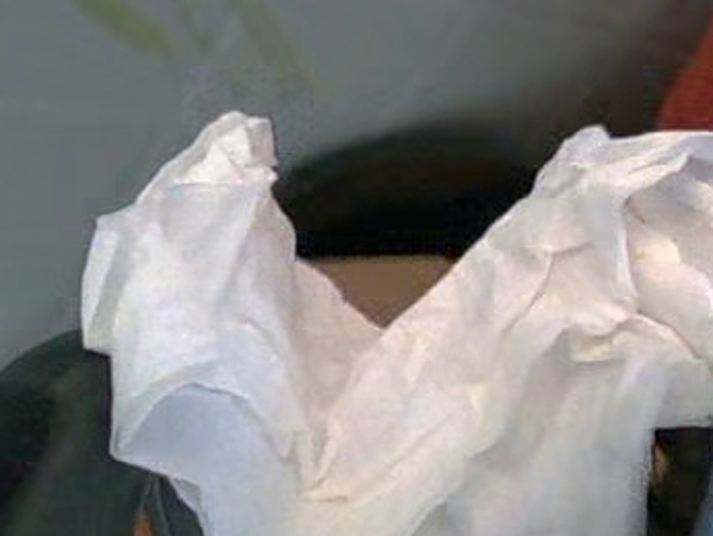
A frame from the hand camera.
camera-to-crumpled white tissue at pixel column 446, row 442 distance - 89 mm
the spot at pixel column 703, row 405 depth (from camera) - 81 mm
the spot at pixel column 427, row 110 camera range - 412 mm
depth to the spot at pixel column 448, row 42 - 370 mm
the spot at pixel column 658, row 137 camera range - 95 mm
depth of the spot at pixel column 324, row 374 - 102 mm
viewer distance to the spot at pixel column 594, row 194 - 91 mm
